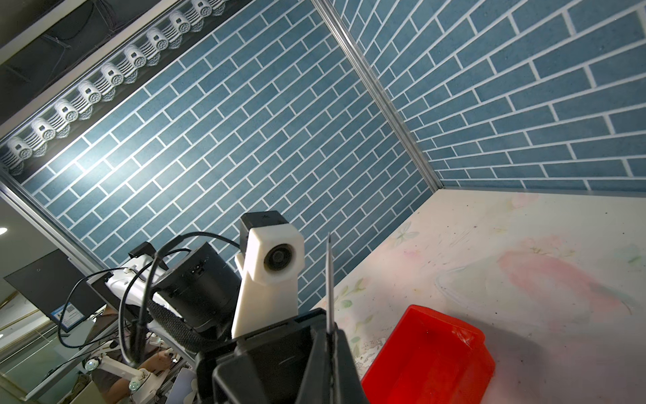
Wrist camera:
### I want the depth gap: how far behind the point at 560,319 is the point at 327,231? Measure in cm. Tell me briefly.
The point at 327,231 is farther by 50 cm.

### Has the point at 501,97 got more than 68 cm of space between it and the camera? Yes or no?
no

### Nearer to camera: the point at 124,38, or the point at 292,26? Tell me briefly.
The point at 124,38.

### The point at 496,53 — depth? Measure in cm. Tell me briefly.
About 42 cm from the camera.

### At what distance from the camera does the point at 414,74 appear? Measure in cm. Tell me briefly.
I'd estimate 62 cm.

### how far away is the point at 414,74 from the point at 292,26
Measure in cm. Tell me briefly.
Roughly 41 cm.

